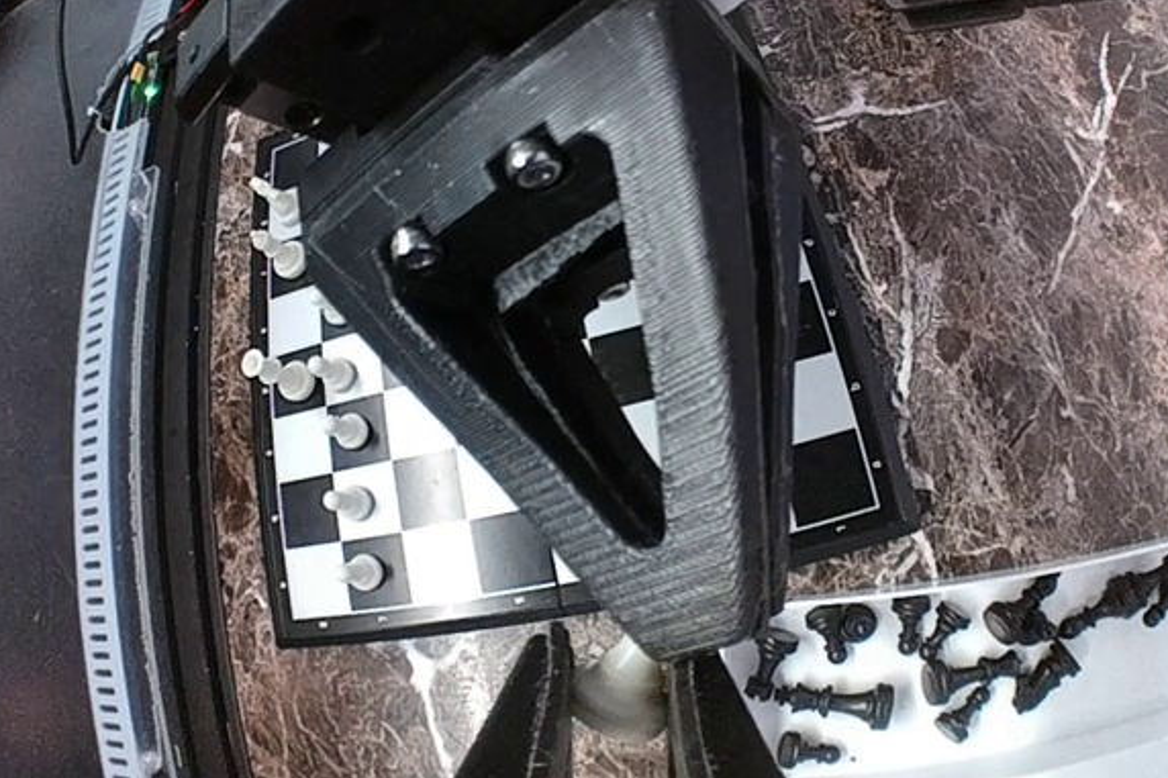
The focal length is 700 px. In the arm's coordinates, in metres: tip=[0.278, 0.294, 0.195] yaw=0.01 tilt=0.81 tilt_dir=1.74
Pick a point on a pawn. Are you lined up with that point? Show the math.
Pawn: at (364, 572)
Going straight down, the gripper lands at: (618, 662)
Gap right in the picture ≈ -0.137 m
Gap up in the picture ≈ 0.003 m
Picture right, in the arm's axes = (cos(yaw), sin(yaw)) = (cos(0.01), sin(0.01)) = (1.000, 0.010)
Picture up, in the arm's axes = (-sin(yaw), cos(yaw)) = (-0.010, 1.000)
Move = gap right × picture right + gap up × picture up = -0.137 × (1.000, 0.010) + 0.003 × (-0.010, 1.000) = (-0.137, 0.002) m
Target = tip + move = (0.278, 0.294) + (-0.137, 0.002) = (0.141, 0.296) m
Distance to move = √((-0.137)² + 0.002²) = 0.137 m
Lined up (within 0.02 m)? 0.137 ≥ 0.02, so no
